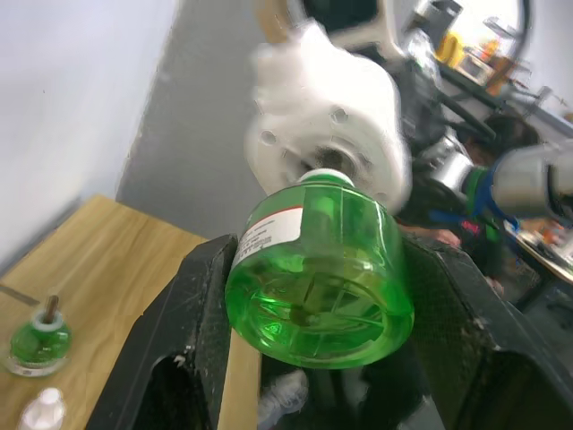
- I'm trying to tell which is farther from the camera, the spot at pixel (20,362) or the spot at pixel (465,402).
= spot at pixel (20,362)
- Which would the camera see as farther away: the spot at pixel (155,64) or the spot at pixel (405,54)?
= spot at pixel (155,64)
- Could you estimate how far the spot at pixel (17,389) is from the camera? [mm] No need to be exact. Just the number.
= 270
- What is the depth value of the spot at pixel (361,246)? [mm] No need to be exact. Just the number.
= 76
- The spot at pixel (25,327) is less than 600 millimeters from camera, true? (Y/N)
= Y
